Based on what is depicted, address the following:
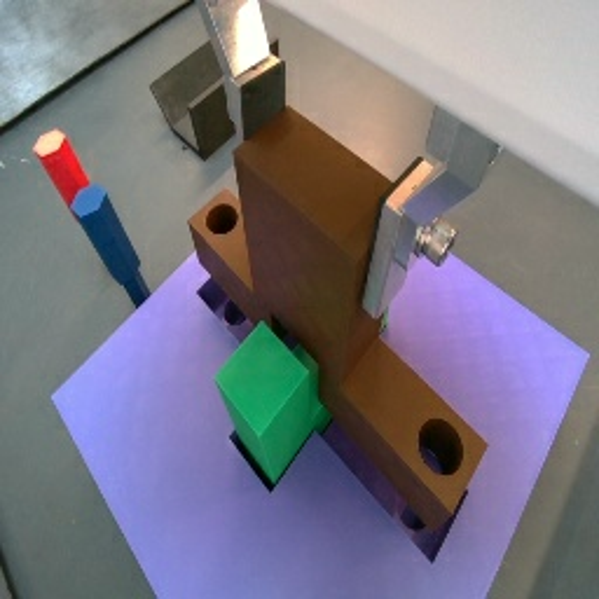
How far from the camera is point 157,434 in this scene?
0.209 metres

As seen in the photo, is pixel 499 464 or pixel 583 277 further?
pixel 583 277

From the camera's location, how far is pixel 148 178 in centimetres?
38.9

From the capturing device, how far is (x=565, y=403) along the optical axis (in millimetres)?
200

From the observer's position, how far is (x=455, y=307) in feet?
0.759

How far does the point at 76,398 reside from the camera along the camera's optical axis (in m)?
0.223

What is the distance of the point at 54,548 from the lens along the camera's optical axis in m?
0.239

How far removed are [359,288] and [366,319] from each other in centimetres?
2.9

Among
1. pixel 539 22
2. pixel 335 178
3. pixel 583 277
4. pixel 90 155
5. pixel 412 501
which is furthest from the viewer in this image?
pixel 90 155

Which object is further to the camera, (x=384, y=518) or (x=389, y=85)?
(x=389, y=85)

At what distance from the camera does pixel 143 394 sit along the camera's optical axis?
221 mm

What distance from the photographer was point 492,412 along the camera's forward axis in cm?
20.1

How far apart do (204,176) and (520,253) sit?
0.993 ft

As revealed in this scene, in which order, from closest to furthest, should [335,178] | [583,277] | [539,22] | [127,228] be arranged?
[539,22] → [335,178] → [583,277] → [127,228]

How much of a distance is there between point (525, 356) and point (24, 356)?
14.71 inches

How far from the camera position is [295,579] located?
17.4 centimetres

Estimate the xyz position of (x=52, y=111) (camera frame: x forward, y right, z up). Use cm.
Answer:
(45.8, -30.3, 18.1)

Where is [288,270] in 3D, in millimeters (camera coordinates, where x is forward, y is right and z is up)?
(159, -2, 10)

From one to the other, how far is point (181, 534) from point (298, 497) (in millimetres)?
61

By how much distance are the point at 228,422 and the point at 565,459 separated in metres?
0.218

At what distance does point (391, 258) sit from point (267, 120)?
0.235ft

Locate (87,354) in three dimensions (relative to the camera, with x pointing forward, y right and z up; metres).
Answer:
(0.301, -0.169, -0.033)

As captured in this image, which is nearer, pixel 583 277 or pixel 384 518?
pixel 384 518
